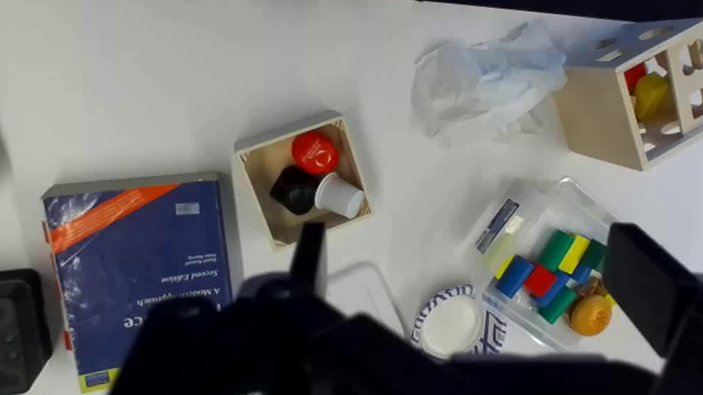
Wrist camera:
Q: Which has more distance from the camera: the wooden box at (595, 109) or the plastic tub at (547, 214)?
A: plastic tub
Q: Please estimate how far the plastic tub at (547, 214) lies from the table at (124, 91). Measure in inches. A rough figure will do. Leave out the unit.
A: 24
Q: The table at (124, 91) is how far from the camera? Measure in inches. A rough figure will do. Leave out the unit.
A: 24
Q: Looking at this photo, is point (331, 253) or point (677, 17) farther from where the picture was taken?
A: point (677, 17)
